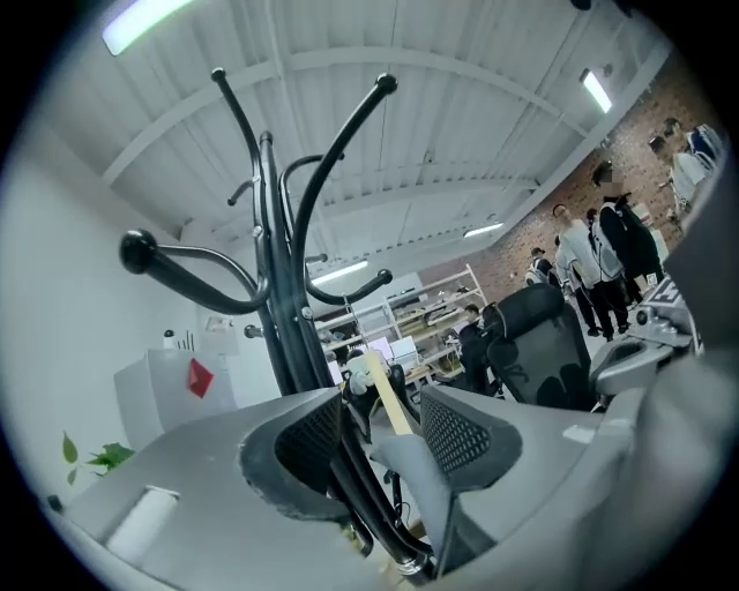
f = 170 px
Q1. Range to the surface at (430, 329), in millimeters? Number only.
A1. 2893

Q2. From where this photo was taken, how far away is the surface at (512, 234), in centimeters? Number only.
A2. 330.1

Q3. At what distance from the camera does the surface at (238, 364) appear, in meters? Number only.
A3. 1.304

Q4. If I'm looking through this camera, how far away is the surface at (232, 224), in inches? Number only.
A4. 58.5

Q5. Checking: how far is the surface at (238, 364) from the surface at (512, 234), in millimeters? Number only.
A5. 5361

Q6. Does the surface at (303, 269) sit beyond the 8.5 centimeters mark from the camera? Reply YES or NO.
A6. YES.

